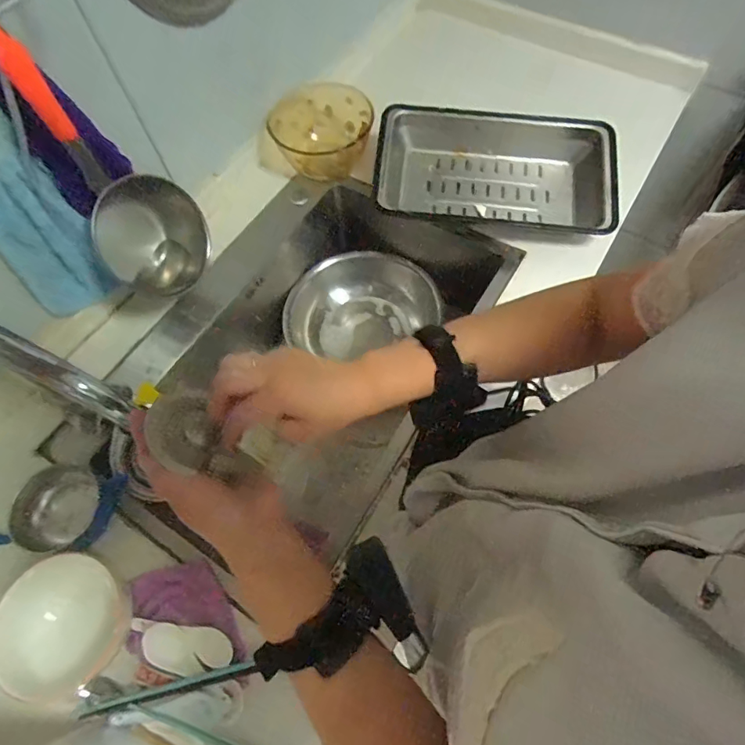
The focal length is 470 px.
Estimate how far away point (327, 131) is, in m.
0.76
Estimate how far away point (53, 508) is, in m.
0.56
